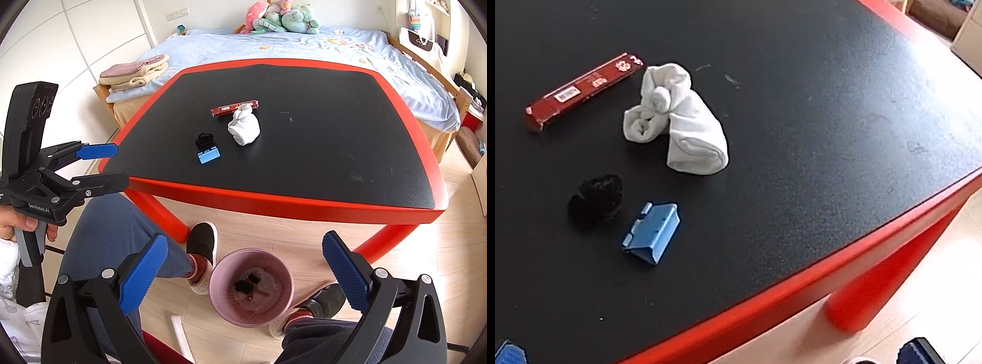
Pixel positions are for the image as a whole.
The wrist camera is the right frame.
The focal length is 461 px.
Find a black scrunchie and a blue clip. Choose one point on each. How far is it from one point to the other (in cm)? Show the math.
Black scrunchie: pixel (595, 199), depth ≈ 23.8 cm
Blue clip: pixel (652, 225), depth ≈ 24.1 cm
Offset in the image plane ≈ 3.4 cm
Depth offset = 24.1 − 23.8 = 0.3 cm
Distance = √(offset in the image plane² + depth offset²) = √(3.4² + 0.3²) = 3.4 cm
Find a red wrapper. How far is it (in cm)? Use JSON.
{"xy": [585, 91], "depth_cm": 29.1}
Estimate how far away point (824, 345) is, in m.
0.740
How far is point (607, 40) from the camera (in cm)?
35.0
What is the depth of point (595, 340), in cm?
21.0
